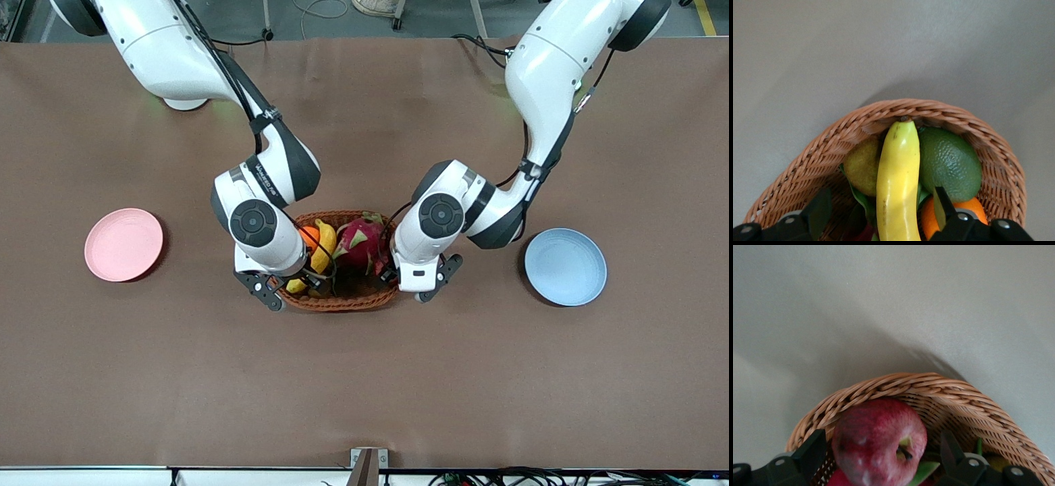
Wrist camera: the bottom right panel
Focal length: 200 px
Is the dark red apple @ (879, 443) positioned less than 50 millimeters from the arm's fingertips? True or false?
true
